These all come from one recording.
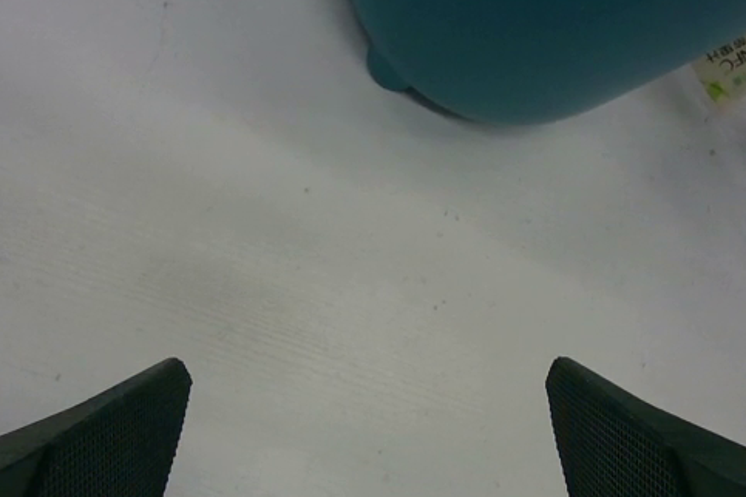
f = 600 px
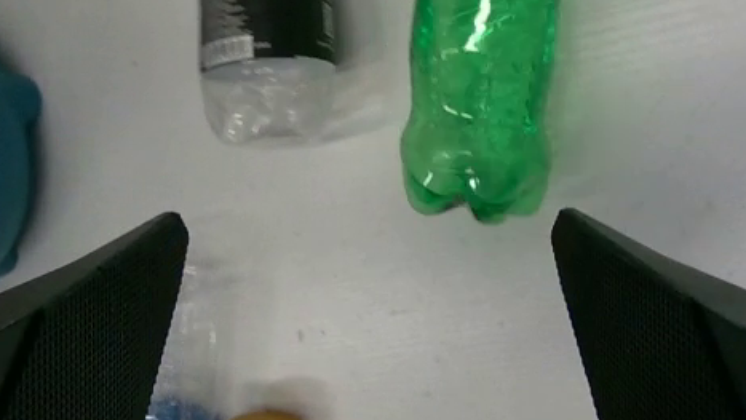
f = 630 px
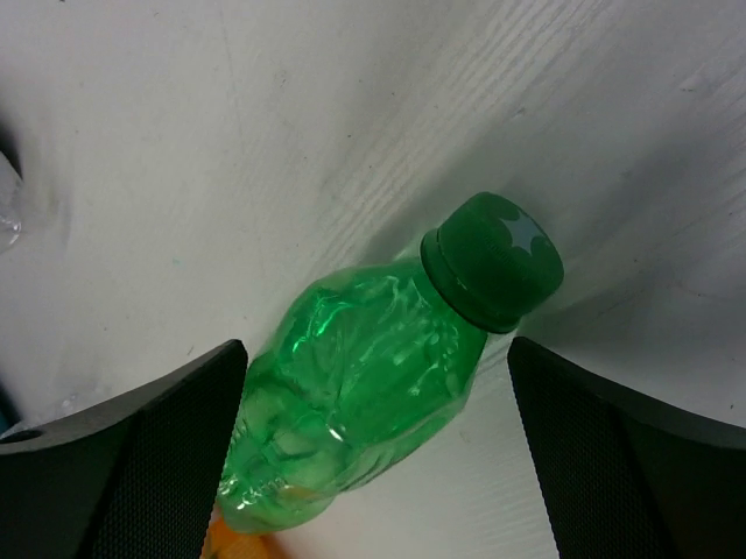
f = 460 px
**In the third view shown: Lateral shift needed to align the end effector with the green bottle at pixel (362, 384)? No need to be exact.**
left by 4 millimetres

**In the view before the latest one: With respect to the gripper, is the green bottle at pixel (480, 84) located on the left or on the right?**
right

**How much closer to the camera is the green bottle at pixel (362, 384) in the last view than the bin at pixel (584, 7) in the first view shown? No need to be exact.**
106 millimetres

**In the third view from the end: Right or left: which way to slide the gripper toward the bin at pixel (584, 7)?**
right

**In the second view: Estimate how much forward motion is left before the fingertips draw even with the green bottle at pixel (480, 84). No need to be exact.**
83 millimetres

